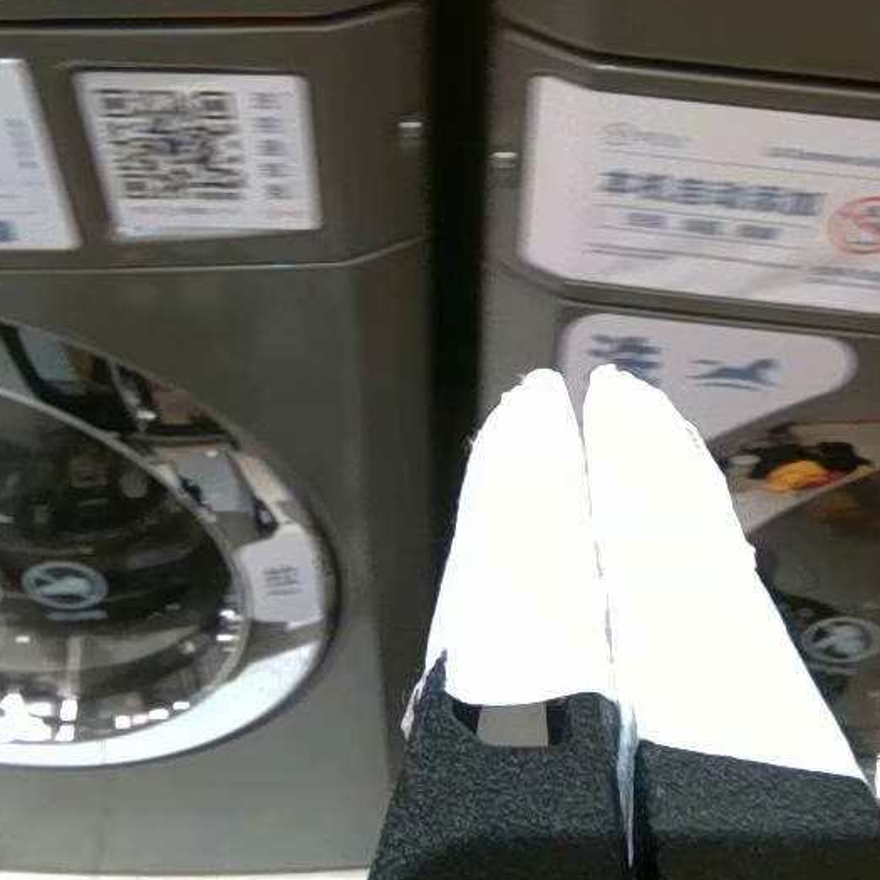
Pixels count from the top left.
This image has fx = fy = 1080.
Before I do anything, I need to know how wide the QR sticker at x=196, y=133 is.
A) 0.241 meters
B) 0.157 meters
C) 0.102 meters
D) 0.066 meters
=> C
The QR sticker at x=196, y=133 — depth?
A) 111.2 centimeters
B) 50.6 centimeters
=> B
